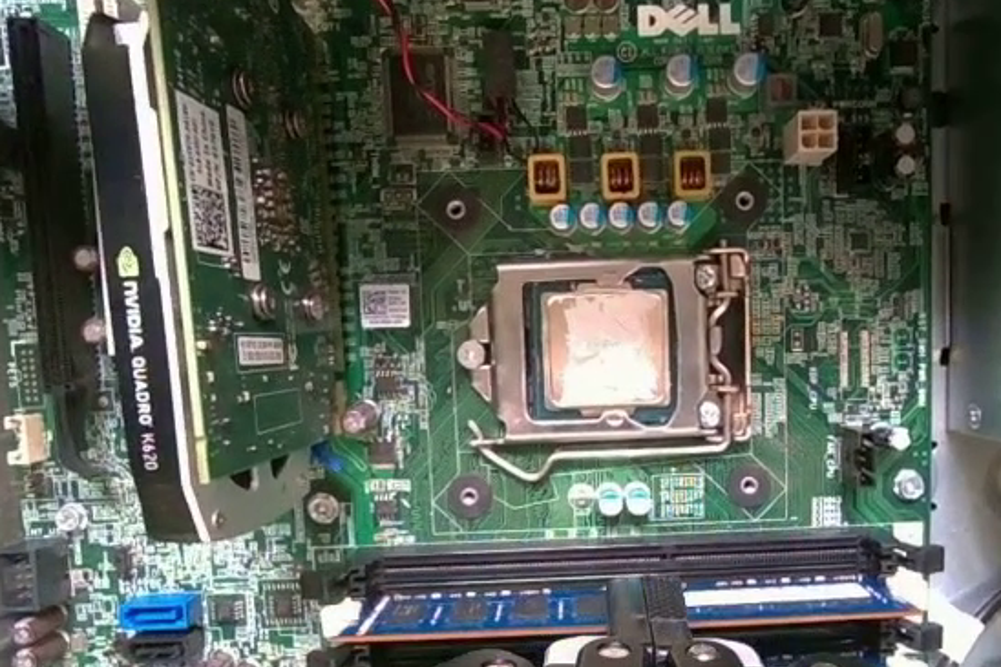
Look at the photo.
need width of the processor socket seen at column 623, row 355
Use metres. Just the number.
=> 0.050
How long is the processor socket seen at column 623, row 355 at its longest point? Use metres. Just the number.
=> 0.073
I want to know how far the processor socket seen at column 623, row 355 is from the motherboard seen at column 461, row 258. Use metres. Just the number.
=> 0.049
